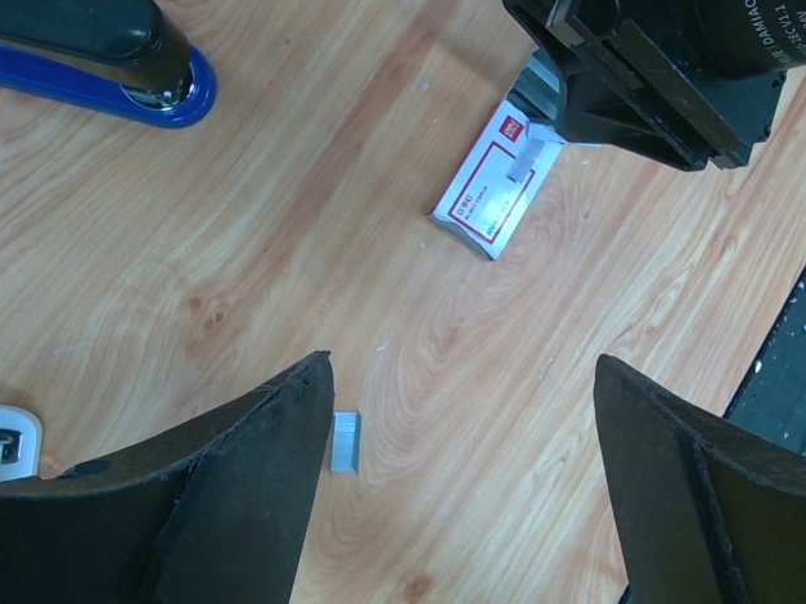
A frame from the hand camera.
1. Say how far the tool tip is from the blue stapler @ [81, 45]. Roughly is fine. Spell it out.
sixteen centimetres
